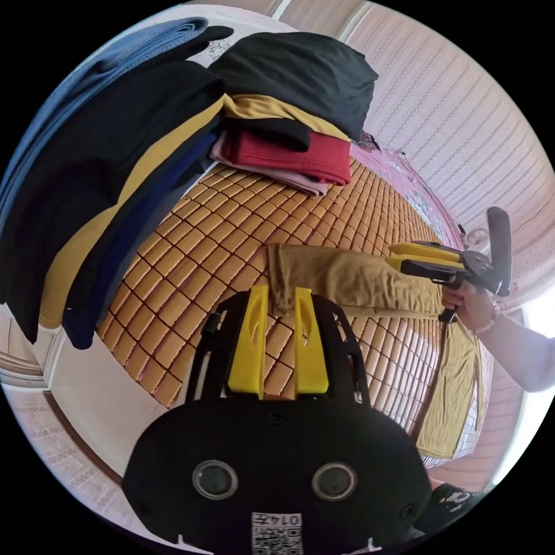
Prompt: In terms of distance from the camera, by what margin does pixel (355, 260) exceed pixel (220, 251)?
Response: Depth difference is 2 inches.

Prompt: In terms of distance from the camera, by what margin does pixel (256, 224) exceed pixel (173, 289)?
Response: Depth difference is 3 inches.

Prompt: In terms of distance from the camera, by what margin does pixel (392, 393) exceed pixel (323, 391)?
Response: Depth difference is 5 inches.

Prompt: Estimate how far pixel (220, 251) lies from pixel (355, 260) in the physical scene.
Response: My estimate is 8 inches.

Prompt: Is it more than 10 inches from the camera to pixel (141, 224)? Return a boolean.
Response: false

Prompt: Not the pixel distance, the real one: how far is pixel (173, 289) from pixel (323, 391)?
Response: They're about 7 inches apart.

